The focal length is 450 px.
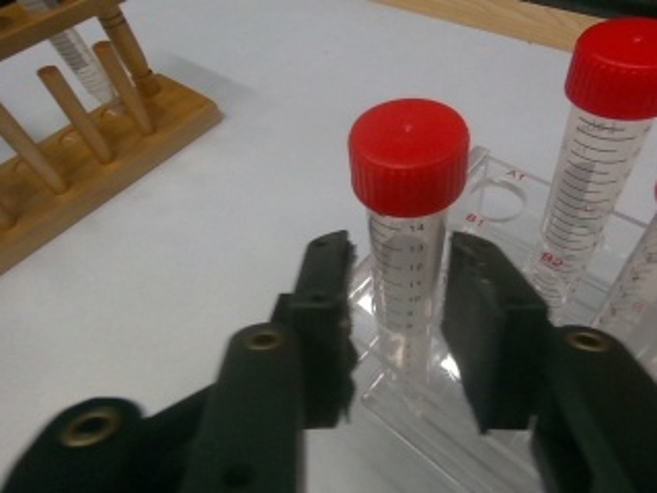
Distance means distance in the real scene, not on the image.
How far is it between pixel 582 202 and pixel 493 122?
0.575ft

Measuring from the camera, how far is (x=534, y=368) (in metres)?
0.072

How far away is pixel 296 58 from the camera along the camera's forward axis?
0.340 metres

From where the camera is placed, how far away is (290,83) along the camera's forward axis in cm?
32.0

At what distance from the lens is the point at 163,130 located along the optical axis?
0.917ft

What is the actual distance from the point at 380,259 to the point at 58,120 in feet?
1.124

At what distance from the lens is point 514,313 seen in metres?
0.069

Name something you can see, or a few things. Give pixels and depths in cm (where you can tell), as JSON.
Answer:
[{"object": "clear plastic rack", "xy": [413, 395]}, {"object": "wooden rack", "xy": [44, 155], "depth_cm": 24.0}]

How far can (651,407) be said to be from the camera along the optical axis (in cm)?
5.3

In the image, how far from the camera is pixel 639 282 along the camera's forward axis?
8.6cm

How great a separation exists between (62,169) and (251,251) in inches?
5.14

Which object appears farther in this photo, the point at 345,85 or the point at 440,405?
the point at 345,85

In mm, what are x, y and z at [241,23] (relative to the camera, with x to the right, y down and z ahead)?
(-74, -192, 387)

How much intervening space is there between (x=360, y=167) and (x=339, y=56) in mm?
289

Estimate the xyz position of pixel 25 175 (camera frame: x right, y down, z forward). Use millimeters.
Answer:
(-177, -42, 270)

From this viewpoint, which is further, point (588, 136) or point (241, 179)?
point (241, 179)

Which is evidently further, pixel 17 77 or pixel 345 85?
pixel 17 77

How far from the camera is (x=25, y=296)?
0.766 ft
